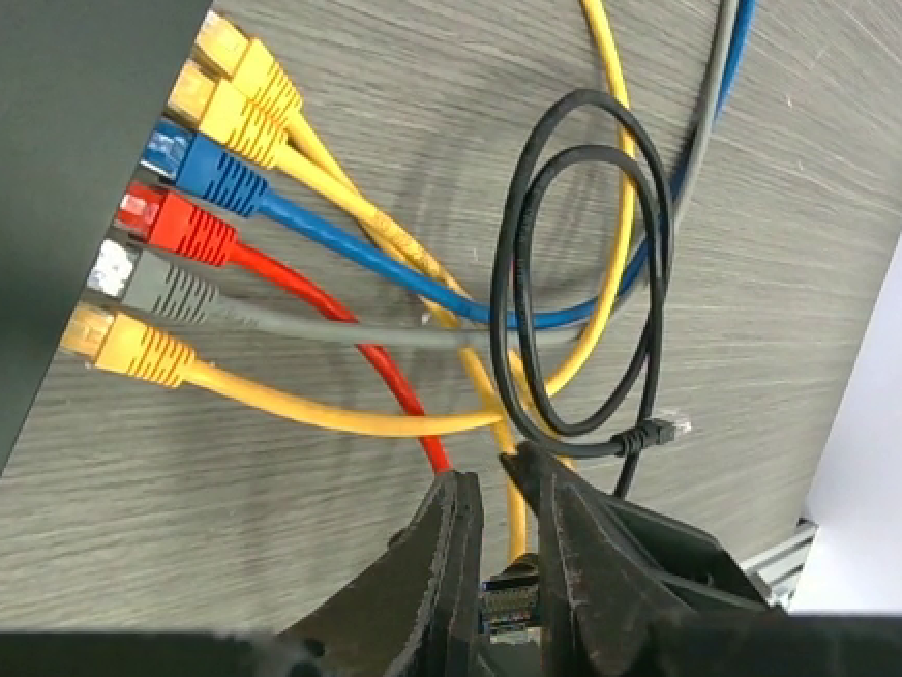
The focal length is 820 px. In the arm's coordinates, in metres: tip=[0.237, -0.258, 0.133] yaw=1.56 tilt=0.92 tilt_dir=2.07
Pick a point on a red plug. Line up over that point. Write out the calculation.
Red plug: pixel (158, 216)
Where the gripper would land: (177, 330)
Offset right in the picture ≈ -0.010 m
Offset up in the picture ≈ 0.037 m
Picture right, in the arm's axes = (cos(yaw), sin(yaw)) = (cos(1.56), sin(1.56)) = (0.011, 1.000)
Picture up, in the arm's axes = (-sin(yaw), cos(yaw)) = (-1.000, 0.011)
Move = offset right × picture right + offset up × picture up = -0.010 × (0.011, 1.000) + 0.037 × (-1.000, 0.011) = (-0.037, -0.010) m
Goal = tip + move = (0.237, -0.258) + (-0.037, -0.010) = (0.200, -0.268) m
Distance to move = √((-0.037)² + (-0.010)²) = 0.038 m
Already lined up (within 0.02 m)? 0.038 ≥ 0.02, so no
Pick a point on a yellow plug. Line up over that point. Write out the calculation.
Yellow plug: pixel (116, 342)
Where the gripper would land: (177, 330)
Offset right in the picture ≈ -0.026 m
Offset up in the picture ≈ 0.013 m
Picture right, in the arm's axes = (cos(yaw), sin(yaw)) = (cos(1.56), sin(1.56)) = (0.011, 1.000)
Picture up, in the arm's axes = (-sin(yaw), cos(yaw)) = (-1.000, 0.011)
Move = offset right × picture right + offset up × picture up = -0.026 × (0.011, 1.000) + 0.013 × (-1.000, 0.011) = (-0.013, -0.026) m
Goal = tip + move = (0.237, -0.258) + (-0.013, -0.026) = (0.224, -0.284) m
Distance to move = √((-0.013)² + (-0.026)²) = 0.029 m
Already lined up (within 0.02 m)? 0.029 ≥ 0.02, so no
